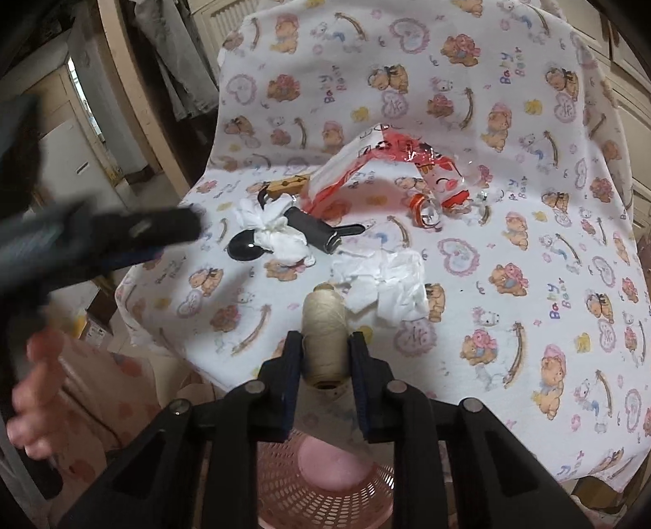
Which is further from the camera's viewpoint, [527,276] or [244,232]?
[244,232]

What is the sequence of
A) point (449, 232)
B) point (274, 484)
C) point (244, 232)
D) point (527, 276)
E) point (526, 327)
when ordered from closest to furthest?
point (526, 327)
point (527, 276)
point (449, 232)
point (244, 232)
point (274, 484)

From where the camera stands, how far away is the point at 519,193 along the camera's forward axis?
196mm

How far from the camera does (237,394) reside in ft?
0.233

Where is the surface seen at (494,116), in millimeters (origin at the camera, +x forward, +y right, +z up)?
(157, 148, 132)

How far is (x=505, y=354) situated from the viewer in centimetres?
11.4

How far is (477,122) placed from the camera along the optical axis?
16.9 cm

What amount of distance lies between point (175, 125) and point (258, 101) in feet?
1.950

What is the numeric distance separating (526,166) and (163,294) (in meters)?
0.364

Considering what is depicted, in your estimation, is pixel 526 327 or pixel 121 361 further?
pixel 121 361

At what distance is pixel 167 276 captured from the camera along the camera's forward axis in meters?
0.210

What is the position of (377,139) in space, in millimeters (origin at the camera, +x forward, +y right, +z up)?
(156, 35, 86)

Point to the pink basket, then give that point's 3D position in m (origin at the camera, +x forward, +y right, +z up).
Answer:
(327,487), at (0.359, 0.003, -0.442)

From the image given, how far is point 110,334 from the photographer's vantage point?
0.724m

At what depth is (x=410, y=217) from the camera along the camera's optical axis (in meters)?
0.200

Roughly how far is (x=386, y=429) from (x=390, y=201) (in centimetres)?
19.2

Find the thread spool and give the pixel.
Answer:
(323, 338)

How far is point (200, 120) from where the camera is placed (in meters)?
0.694

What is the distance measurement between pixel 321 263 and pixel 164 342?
144mm
